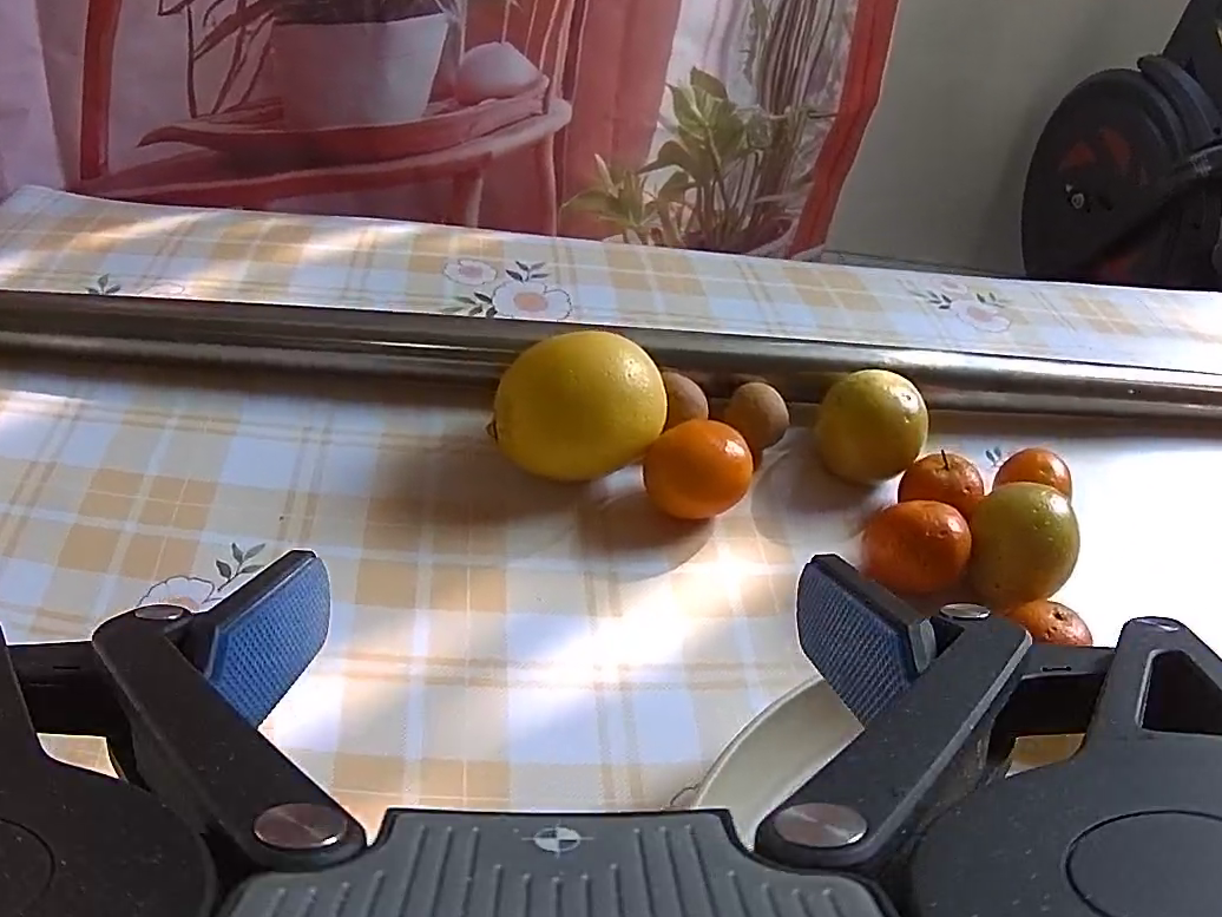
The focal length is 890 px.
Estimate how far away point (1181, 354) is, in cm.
47.9
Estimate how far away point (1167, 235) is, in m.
1.042
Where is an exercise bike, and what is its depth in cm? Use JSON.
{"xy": [1149, 189], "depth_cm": 106.0}
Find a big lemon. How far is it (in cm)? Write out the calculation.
Pixel: (578, 403)
Edge pixels: (494, 405), (667, 405)
Span in pixels = 667 − 494 = 173 px
Real span ≈ 6.2 cm
Depth = focal length × real span ÷ span in pixels = 890 × 6.2 ÷ 173 = 31.9 cm
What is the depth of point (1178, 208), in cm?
101.3
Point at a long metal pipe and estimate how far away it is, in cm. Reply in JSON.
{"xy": [303, 339], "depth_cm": 34.6}
